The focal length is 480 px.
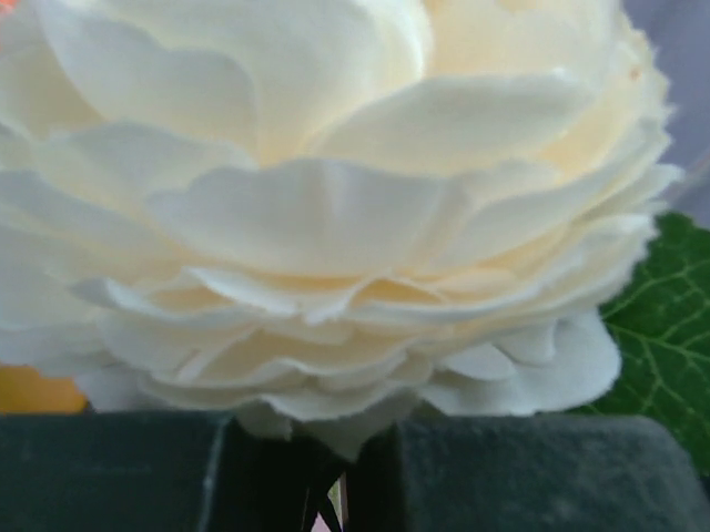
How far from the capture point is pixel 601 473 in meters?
0.032

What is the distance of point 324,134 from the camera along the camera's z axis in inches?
2.36

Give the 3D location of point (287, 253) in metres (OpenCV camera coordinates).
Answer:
(-0.009, -0.002, 0.063)

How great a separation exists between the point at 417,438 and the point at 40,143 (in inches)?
2.47

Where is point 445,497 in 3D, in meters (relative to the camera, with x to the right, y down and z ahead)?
(0.006, 0.015, 0.030)

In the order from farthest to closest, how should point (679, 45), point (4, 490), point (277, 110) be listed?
point (679, 45), point (277, 110), point (4, 490)

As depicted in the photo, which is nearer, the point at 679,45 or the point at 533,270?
the point at 533,270

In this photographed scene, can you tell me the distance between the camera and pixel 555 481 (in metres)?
0.031

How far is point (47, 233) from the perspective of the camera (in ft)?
0.221

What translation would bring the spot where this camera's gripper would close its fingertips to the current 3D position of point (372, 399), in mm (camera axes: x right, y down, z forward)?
(12, 0, -78)

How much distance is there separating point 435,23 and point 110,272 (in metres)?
0.057

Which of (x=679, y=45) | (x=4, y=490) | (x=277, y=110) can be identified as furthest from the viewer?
(x=679, y=45)

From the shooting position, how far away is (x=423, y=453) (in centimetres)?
3.2

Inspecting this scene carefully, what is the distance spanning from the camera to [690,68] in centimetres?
75.7

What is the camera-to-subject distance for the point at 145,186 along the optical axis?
0.202 feet

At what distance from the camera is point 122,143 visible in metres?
0.060

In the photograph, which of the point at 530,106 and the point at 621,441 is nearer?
the point at 621,441

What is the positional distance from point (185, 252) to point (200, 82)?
22 mm

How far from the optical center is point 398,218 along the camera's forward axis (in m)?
0.061

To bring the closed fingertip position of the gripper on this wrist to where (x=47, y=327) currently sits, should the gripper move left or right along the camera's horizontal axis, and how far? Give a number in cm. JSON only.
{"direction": "left", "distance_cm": 3.7}

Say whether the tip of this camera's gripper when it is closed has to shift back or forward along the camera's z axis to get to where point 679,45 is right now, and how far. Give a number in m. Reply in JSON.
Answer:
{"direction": "forward", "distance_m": 0.616}

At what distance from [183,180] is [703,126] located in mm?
913

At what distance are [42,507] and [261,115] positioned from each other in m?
0.047

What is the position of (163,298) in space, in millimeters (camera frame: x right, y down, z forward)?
(-26, 4, 64)

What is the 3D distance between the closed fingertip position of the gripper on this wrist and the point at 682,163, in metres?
0.854
